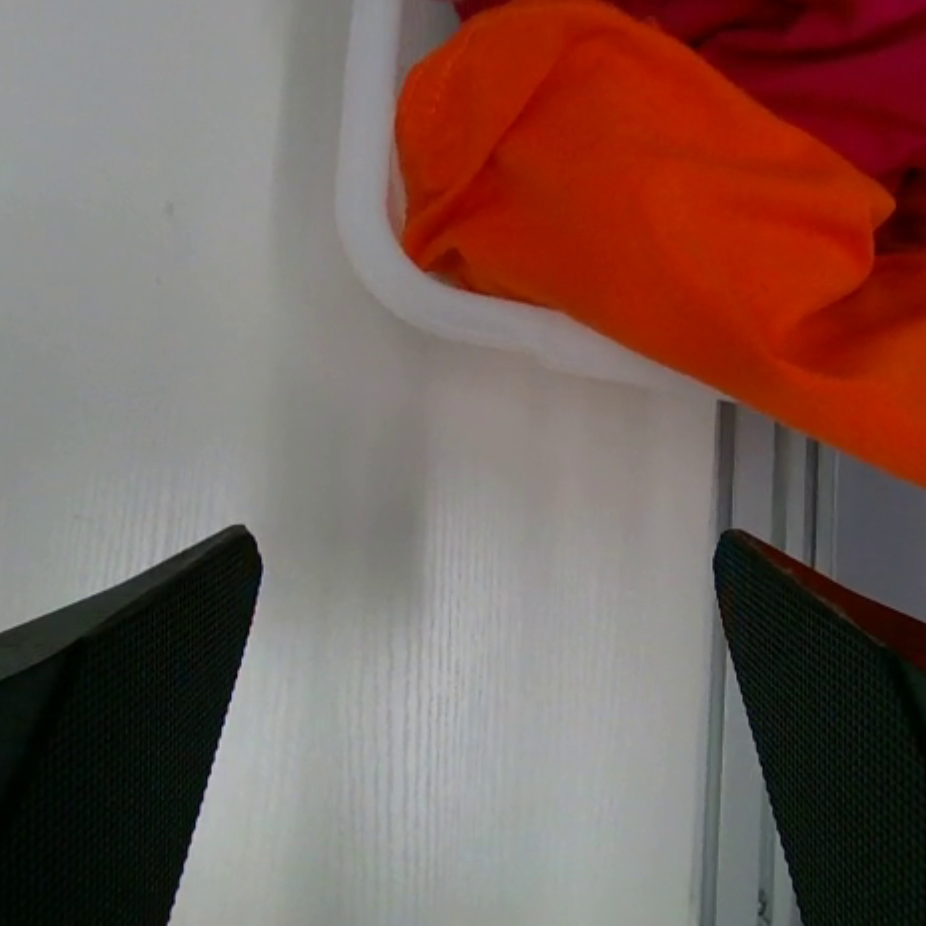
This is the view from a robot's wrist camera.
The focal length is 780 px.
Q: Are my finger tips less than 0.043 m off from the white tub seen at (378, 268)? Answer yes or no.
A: No.
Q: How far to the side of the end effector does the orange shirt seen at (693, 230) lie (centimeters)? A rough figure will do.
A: Measured left/right from the fingertips, the orange shirt seen at (693, 230) sits 5 cm right.
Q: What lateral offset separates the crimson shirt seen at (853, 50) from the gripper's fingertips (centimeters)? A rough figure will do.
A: The side-to-side move that centers the gripper on the crimson shirt seen at (853, 50) is 11 cm right.
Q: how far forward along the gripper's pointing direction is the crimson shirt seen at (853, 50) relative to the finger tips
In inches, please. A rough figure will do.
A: Ignoring sideways offset, the crimson shirt seen at (853, 50) is ahead of the fingertips along the tool axis by 7 in.
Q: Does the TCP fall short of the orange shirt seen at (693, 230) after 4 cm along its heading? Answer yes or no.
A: Yes.
